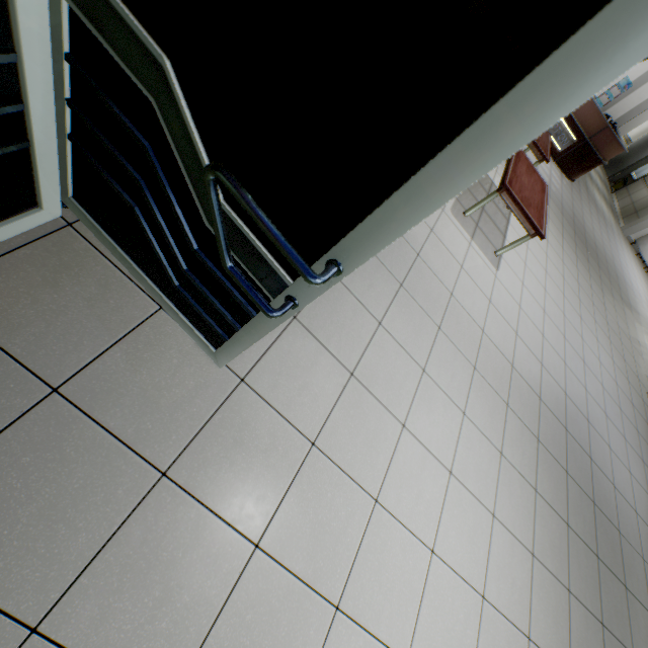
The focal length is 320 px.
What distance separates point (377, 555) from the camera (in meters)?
1.68

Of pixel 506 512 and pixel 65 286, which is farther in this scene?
pixel 506 512

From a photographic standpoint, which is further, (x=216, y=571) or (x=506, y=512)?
(x=506, y=512)

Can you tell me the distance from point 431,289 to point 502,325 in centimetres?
114

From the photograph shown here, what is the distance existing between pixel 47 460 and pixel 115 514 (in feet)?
0.98

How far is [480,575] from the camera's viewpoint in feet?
6.68

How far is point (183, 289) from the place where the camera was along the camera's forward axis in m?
1.31

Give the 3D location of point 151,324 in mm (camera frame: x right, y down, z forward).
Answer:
(-765, 2, 1436)

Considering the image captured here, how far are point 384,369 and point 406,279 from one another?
0.89m

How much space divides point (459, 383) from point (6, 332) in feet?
8.86

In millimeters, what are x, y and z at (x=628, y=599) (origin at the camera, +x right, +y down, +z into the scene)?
(2784, 2525, 2965)

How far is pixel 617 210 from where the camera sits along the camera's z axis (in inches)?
494

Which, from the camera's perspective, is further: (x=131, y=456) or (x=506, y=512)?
(x=506, y=512)

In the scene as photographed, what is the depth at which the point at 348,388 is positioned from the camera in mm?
1951

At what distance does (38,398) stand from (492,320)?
3.53 metres

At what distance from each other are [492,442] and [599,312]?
5.09m

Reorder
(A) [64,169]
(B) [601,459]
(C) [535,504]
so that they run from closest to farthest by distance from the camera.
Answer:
(A) [64,169] → (C) [535,504] → (B) [601,459]

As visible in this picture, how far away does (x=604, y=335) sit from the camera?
5.57 meters

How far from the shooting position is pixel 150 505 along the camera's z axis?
1213 mm

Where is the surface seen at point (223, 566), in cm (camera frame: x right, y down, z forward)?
(-40, 96, 128)

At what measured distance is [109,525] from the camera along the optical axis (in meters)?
1.13

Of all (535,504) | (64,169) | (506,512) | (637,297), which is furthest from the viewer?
(637,297)

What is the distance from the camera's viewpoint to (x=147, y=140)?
0.92 meters
